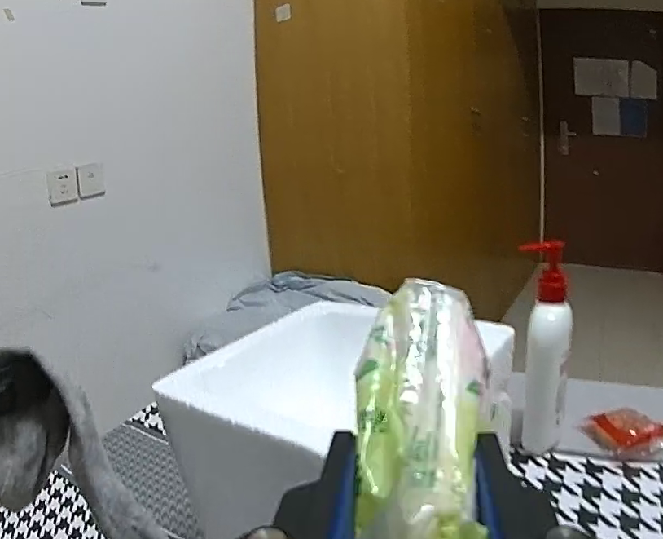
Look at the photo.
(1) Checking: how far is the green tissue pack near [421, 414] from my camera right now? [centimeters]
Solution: 10.7 centimeters
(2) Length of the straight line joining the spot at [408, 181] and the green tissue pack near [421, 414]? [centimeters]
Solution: 144.8 centimeters
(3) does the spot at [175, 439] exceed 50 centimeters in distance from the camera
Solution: no
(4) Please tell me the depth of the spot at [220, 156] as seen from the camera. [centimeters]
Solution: 160.2 centimeters
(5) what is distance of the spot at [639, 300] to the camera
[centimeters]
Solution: 274.7 centimeters
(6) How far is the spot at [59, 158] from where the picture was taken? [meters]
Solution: 1.109 meters
